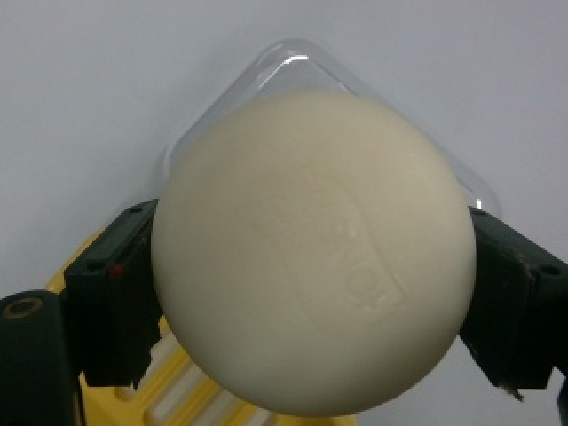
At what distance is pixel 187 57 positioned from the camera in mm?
190

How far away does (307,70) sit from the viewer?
188 millimetres

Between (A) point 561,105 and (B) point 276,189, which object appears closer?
(B) point 276,189

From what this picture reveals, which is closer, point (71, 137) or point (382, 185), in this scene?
point (382, 185)

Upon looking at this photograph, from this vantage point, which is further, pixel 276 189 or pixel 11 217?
pixel 11 217

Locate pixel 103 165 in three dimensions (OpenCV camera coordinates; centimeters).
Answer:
(-8.9, -2.3, 18.5)

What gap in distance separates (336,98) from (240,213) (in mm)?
32

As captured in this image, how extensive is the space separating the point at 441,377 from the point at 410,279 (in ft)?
0.418

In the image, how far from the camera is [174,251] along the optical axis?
2.99 inches

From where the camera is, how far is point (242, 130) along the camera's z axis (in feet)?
0.253

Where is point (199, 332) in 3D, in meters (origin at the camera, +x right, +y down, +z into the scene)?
(-0.016, 0.023, 0.073)

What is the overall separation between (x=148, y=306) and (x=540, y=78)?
0.660ft

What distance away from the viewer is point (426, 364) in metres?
0.073

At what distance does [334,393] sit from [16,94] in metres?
0.211

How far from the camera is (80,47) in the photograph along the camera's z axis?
19.2 cm

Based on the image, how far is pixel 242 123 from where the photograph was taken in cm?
7.8

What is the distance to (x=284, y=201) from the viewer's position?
7.1cm
